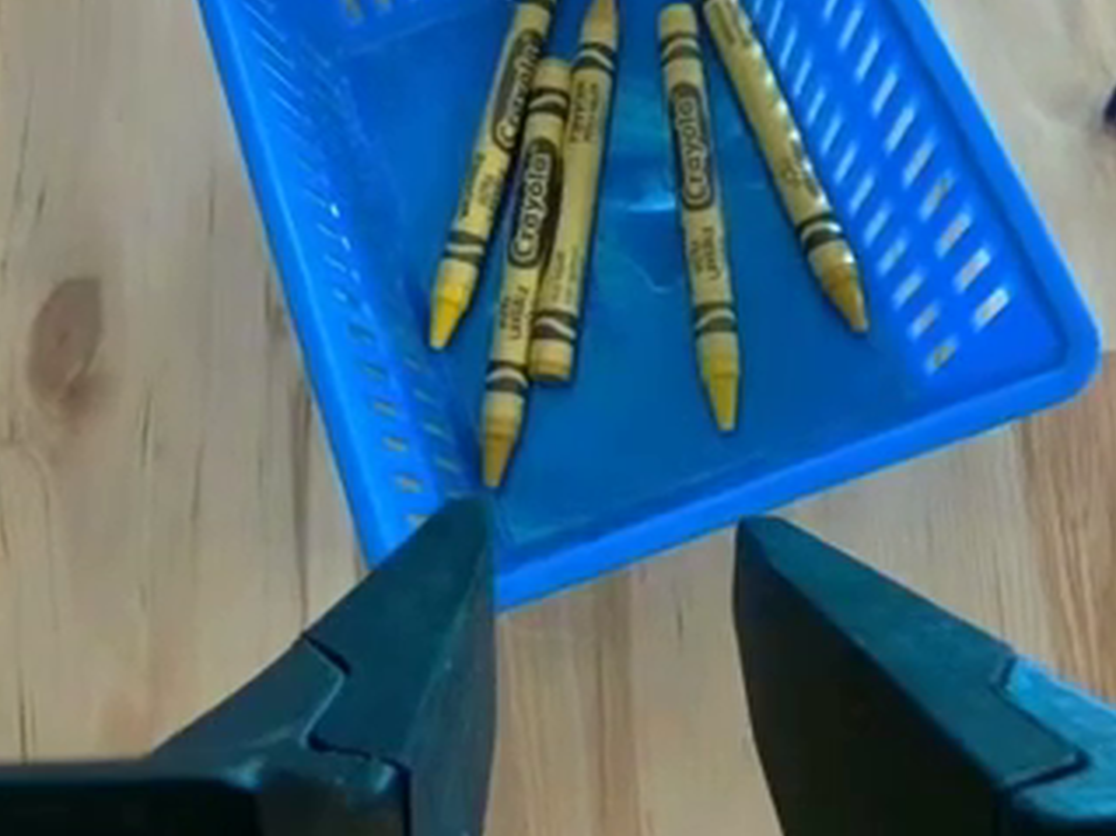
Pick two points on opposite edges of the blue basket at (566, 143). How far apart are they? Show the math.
Physical size ~ 11.2 cm
Endpoints: (275, 253), (924, 10)
Size in pixels = sqrt((924 - 275)**2 + (253 - 10)**2) = 693 px
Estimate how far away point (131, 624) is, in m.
0.23
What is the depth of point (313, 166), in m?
0.21
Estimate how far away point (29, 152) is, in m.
0.27
